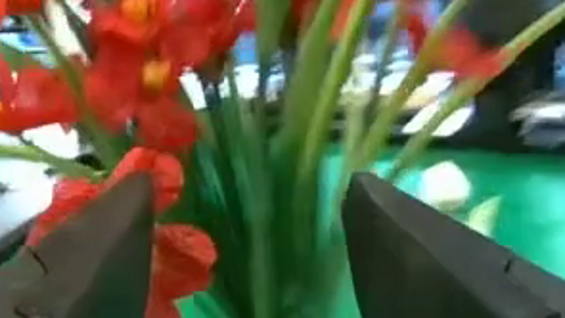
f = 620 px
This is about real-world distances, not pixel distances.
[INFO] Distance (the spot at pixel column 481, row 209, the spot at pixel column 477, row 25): 7 inches.
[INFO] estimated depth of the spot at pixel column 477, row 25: 24 inches.
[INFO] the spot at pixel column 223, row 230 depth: 7 inches.
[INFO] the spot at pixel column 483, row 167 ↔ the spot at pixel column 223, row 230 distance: 20 inches.
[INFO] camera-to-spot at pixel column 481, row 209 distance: 22 inches.
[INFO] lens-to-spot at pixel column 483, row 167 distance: 25 inches.
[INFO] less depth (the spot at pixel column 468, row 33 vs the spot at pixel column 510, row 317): The spot at pixel column 510, row 317.
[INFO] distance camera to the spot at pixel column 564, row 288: 3 inches.
